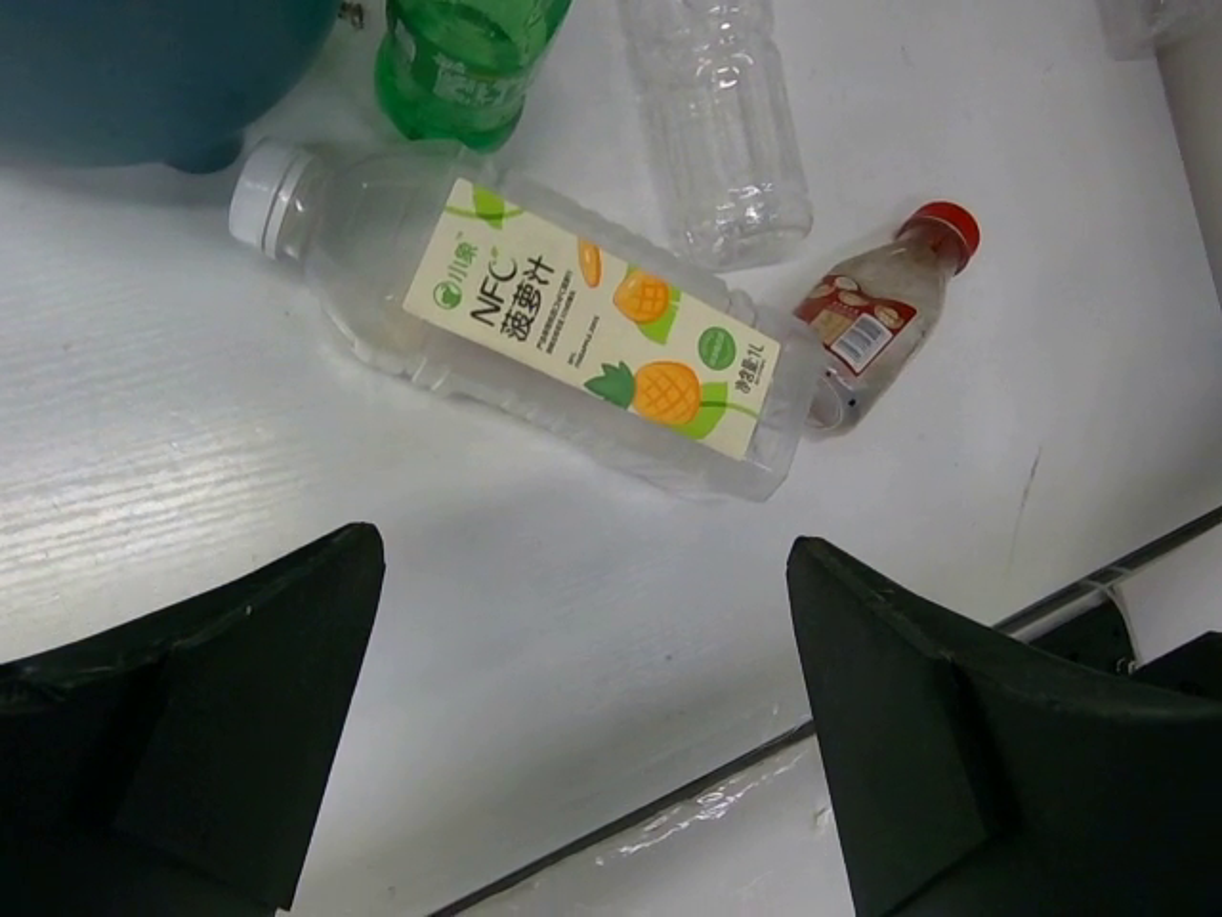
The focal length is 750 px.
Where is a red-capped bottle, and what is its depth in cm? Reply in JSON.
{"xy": [875, 306], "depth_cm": 36.3}
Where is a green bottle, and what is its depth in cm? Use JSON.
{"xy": [455, 58], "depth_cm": 25.1}
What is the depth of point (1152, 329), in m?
0.508
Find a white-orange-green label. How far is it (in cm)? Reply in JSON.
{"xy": [506, 277], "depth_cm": 26.0}
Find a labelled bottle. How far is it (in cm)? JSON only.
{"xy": [468, 281], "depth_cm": 25.6}
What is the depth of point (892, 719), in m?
0.095
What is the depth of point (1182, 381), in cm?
51.6
